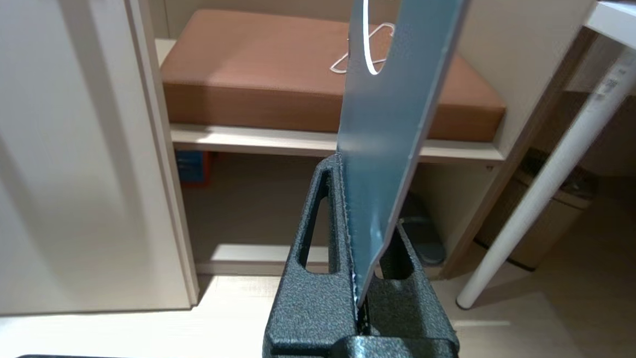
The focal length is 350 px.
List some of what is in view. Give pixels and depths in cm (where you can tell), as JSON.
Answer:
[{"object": "cushion", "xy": [264, 76], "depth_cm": 66.3}, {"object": "sign", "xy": [390, 126]}]

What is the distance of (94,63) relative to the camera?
44.5 centimetres

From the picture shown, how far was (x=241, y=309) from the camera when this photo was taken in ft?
2.759

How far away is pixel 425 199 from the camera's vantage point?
1.055 metres

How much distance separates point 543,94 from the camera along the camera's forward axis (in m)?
0.623

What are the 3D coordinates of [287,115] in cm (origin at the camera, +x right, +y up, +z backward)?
(-6.1, 12.3, -67.7)

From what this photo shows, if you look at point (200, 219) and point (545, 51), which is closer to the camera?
point (545, 51)

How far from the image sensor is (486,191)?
0.769 metres

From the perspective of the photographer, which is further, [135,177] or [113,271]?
[113,271]

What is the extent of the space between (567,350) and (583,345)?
0.183 ft

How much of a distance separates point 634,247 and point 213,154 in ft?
4.558

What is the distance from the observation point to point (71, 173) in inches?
21.31

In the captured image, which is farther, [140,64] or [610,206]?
[610,206]

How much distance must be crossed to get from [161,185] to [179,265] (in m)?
0.216

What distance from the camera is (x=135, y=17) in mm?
425

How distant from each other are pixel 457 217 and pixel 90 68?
0.814 meters

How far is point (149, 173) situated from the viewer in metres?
0.561

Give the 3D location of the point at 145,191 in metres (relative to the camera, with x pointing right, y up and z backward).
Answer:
(-0.293, -0.021, -0.582)
